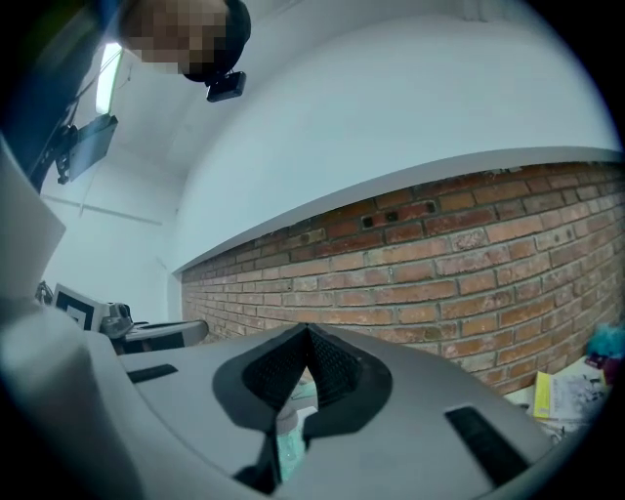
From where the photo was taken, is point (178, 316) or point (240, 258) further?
point (178, 316)

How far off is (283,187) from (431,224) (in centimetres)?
47.2

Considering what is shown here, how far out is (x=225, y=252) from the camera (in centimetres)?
93.0

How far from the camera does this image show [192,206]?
1208mm

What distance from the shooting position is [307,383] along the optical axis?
47.0cm

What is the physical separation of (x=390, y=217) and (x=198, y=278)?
1.537 metres

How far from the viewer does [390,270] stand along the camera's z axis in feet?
1.288

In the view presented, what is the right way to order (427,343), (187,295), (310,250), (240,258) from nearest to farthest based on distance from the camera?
(427,343) → (310,250) → (240,258) → (187,295)

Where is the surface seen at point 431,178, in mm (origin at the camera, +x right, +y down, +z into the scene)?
(320, -196, 294)

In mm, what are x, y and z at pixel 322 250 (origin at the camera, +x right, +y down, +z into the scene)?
(51, -10, 524)

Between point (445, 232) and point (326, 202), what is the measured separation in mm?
351

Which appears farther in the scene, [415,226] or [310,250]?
[310,250]

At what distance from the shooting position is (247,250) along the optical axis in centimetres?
77.8

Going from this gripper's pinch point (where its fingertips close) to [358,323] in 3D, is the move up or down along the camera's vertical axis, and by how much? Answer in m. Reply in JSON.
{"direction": "down", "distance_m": 0.163}

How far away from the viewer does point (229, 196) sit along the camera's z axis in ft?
2.312

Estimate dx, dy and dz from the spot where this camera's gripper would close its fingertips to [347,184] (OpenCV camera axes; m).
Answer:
(0.105, -0.229, 0.240)

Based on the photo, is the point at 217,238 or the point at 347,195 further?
the point at 217,238

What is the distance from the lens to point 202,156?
1.539m

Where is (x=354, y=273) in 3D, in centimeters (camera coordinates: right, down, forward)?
(14.4, 6.5, 45.1)

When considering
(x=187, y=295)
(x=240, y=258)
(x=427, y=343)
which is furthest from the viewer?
(x=187, y=295)

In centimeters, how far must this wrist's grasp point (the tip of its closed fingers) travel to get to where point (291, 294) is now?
48.4

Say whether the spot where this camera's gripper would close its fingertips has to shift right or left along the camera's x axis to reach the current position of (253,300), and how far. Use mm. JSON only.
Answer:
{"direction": "left", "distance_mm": 268}

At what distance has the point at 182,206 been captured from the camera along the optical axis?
1653 millimetres

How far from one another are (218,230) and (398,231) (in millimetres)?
823

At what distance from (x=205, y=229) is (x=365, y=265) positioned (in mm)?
965

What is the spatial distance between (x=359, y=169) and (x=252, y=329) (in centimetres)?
80.7

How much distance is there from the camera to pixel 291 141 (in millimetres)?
500
